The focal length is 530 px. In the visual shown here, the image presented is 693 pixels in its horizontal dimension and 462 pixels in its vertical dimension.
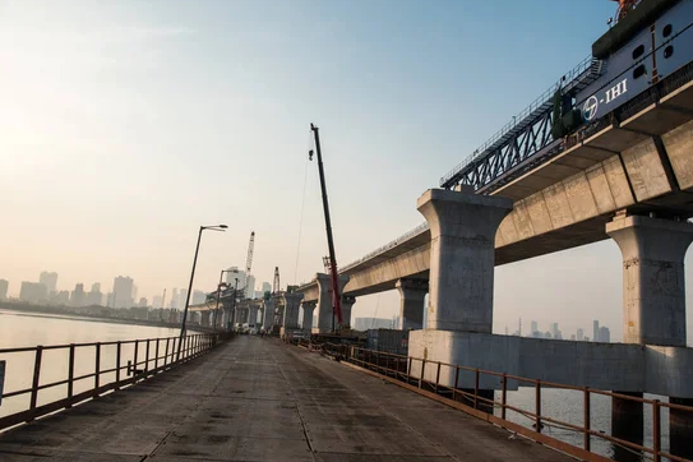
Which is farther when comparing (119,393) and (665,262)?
(665,262)

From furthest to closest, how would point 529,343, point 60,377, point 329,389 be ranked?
point 60,377 → point 529,343 → point 329,389

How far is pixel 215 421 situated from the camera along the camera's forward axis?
1214 cm

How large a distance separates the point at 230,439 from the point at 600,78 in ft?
98.6

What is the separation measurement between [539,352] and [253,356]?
22978 mm

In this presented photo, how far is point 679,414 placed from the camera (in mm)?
23905

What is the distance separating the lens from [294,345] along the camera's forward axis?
73.2 metres

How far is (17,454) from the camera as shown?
27.2 ft

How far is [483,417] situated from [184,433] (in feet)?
27.9

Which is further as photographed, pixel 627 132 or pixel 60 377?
pixel 60 377

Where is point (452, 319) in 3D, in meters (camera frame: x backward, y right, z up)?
(-24.17, 4.89, -4.09)

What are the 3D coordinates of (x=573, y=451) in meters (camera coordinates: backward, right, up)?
(-10.66, 4.65, -4.50)

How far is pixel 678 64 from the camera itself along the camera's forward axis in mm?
24202

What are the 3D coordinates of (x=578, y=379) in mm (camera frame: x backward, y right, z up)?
(-24593, 10959, -7010)

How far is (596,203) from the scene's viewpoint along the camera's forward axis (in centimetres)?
2574

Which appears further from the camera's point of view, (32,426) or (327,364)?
(327,364)

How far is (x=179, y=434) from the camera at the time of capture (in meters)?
10.5

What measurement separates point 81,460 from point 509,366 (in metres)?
19.3

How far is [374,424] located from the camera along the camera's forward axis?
43.2 feet

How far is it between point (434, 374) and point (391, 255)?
36786 millimetres

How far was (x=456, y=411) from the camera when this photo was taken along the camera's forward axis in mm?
16416

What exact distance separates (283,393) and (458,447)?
8.88 metres

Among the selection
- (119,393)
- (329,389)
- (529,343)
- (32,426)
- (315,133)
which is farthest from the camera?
(315,133)
